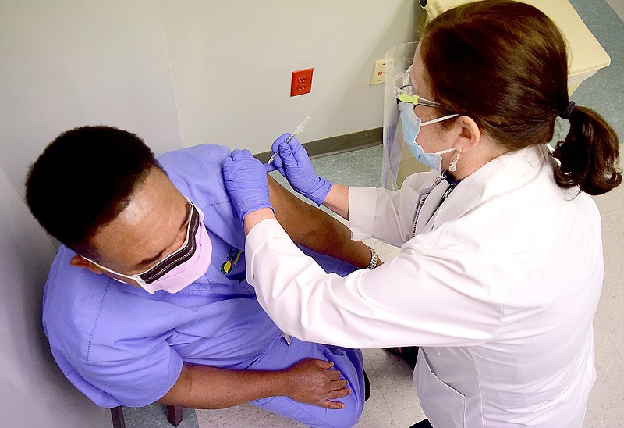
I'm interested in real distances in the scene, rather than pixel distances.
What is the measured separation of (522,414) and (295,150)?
812 millimetres

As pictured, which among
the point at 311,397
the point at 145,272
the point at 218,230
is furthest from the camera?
the point at 311,397

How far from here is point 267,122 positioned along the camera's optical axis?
2.06m

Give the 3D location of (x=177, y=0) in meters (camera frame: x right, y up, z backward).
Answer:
(-0.38, 0.60, -1.56)

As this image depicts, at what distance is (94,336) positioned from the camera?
3.43 ft

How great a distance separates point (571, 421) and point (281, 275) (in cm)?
82

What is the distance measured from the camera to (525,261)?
0.98 meters

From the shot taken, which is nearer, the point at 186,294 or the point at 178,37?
the point at 186,294

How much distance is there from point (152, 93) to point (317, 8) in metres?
0.66

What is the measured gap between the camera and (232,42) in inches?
67.9

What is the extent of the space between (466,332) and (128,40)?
0.93 meters

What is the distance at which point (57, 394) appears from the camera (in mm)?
1210

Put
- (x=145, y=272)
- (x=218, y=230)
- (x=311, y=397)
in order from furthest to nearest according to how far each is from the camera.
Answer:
(x=311, y=397)
(x=218, y=230)
(x=145, y=272)

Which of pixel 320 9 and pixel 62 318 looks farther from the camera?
pixel 320 9

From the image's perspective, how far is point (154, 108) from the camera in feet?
4.55

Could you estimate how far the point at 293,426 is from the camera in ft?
5.83

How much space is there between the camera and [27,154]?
130 cm

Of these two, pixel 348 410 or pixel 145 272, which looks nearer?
pixel 145 272

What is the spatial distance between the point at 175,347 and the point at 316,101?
3.70 ft

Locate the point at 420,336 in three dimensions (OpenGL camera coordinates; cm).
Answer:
(20, -23, -102)

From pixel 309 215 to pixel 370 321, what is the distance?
18.3 inches

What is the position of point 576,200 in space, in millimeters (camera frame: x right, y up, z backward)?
(520, 27, -1089)

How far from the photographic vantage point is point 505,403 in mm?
1234
